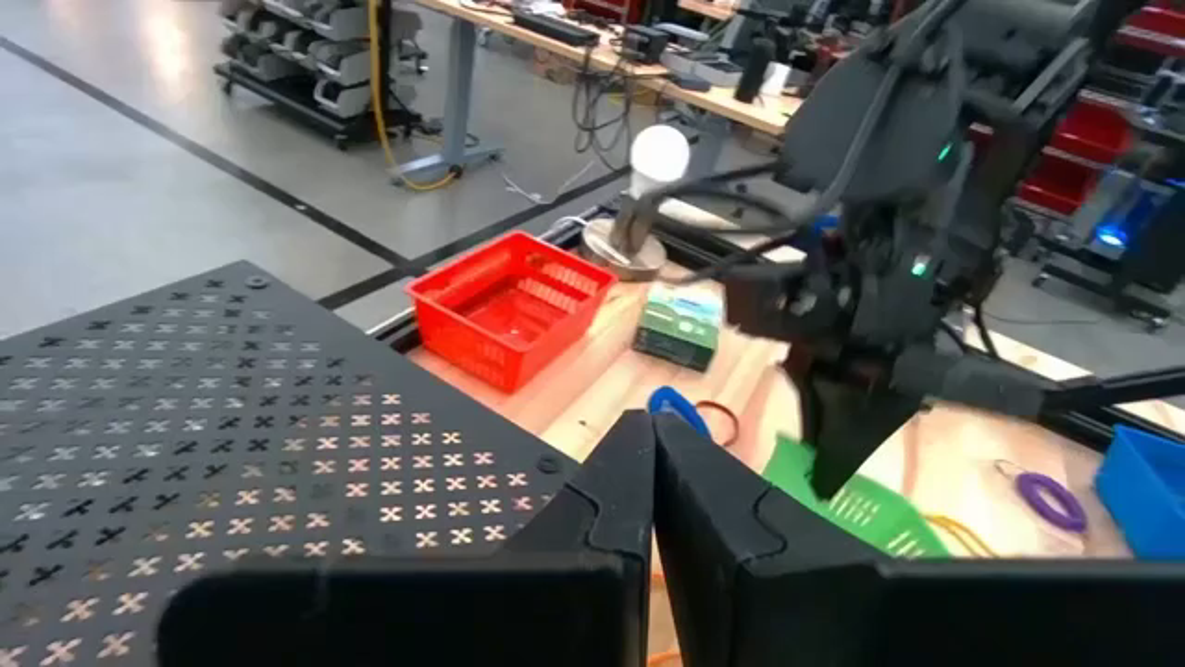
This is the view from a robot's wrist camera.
(1) In the picture, is moving to the blue basket at pixel (1141, 471) from the centre a move away from or towards the right edge?
A: away from
B: towards
Solution: B
(2) With the camera turning leftward, would whatever is at the centre of the current view leave the shot earlier or later than the blue basket at pixel (1141, 471)?
A: later
B: earlier
Solution: A
